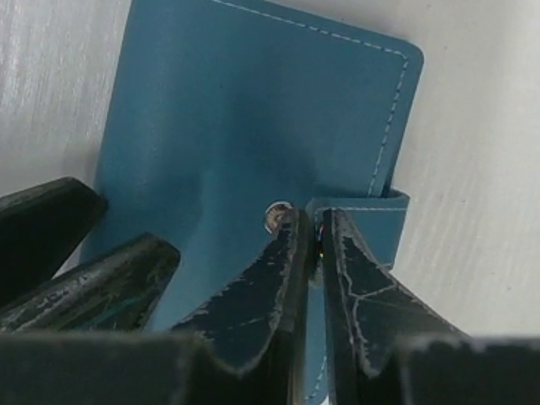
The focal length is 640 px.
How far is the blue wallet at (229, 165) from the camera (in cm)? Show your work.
Real size ≈ 8.5 cm
Opposite edges: (102, 139), (409, 202)
Apparent size = √((409 − 102)² + (202 − 139)²) = 313 px
Distance = focal length × real size / apparent size = 640 × 8.5 / 313 = 17.4 cm
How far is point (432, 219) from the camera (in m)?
0.196
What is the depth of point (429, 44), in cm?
18.3
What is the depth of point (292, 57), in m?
0.161
